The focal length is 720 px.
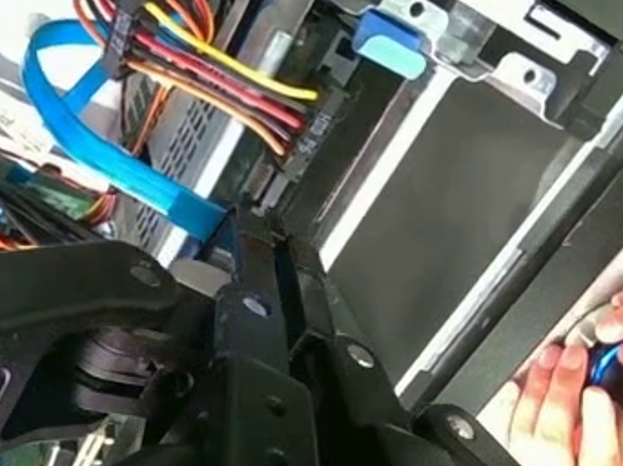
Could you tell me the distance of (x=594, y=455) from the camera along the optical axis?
0.44 metres

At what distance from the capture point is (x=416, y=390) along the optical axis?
0.22 meters

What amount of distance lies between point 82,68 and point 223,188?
136mm

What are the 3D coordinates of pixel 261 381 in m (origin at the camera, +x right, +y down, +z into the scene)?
(-0.007, 0.020, 0.096)

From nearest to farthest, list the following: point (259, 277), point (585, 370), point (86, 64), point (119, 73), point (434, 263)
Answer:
point (259, 277), point (119, 73), point (434, 263), point (86, 64), point (585, 370)

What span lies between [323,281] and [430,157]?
13.6 centimetres

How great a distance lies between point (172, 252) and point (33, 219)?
0.311 ft

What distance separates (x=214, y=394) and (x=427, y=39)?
0.11 meters

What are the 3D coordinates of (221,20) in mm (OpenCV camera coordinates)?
(-28, -65, 225)

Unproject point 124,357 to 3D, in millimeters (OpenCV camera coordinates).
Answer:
(-29, 19, 108)

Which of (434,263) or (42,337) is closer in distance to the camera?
(42,337)

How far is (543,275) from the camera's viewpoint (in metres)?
0.20

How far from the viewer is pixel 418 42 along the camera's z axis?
175 mm

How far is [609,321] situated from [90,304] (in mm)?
414

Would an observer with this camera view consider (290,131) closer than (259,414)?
No

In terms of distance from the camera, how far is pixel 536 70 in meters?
0.19

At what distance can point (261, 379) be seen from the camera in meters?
0.10

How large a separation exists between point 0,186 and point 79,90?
4.6 centimetres

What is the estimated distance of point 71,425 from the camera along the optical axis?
105mm

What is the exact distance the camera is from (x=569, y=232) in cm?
19.6

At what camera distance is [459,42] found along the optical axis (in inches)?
7.11

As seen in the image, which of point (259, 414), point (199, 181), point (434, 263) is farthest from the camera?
point (434, 263)

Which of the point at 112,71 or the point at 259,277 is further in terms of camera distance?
the point at 112,71
